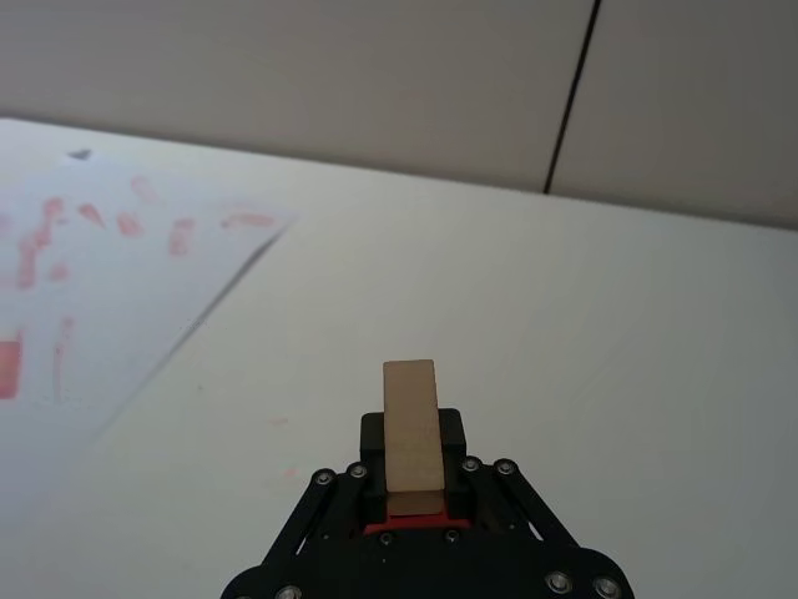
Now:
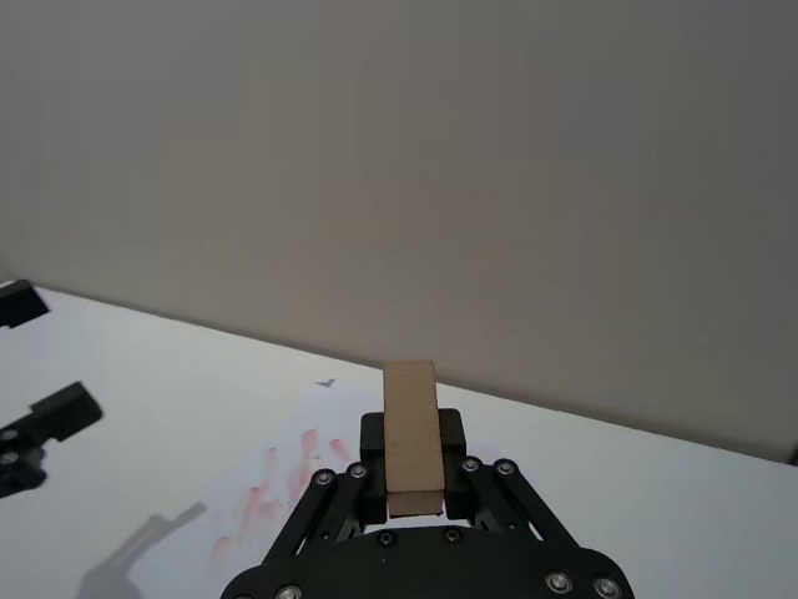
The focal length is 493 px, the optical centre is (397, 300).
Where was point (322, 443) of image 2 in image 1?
[73, 204]
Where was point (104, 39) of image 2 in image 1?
out of view
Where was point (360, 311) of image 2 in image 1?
[113, 61]
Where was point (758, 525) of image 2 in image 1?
[500, 235]
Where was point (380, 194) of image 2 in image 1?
out of view
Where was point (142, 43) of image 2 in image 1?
out of view
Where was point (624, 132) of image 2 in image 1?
out of view
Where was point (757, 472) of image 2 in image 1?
[509, 198]
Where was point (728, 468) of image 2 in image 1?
[486, 197]
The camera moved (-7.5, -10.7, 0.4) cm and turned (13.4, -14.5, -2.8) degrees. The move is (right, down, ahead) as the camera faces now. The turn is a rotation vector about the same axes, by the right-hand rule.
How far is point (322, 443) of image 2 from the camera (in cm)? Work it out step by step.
Same point in image 1: (73, 204)
Lens distortion: small
Corrected for the turn = (73, 204) rotated by (-13.4, 14.5, 2.8) degrees = (235, 314)
Shift in y = 314 - 443 = -129 px
Pixels from centre = 314 - 300 = 14 px
Depth = (focal length * move down - pixels from centre * move ahead) / shift = (493 * (-10.7) - 14 * 0.4) / (-129) = (-5275.1 - 5.6) / (-129) = -5280.7 / (-129) = 40.9 cm
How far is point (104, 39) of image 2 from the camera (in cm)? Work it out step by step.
Same point in image 1: out of view, so can't triangulate
Estimated depth: about 40.2 cm
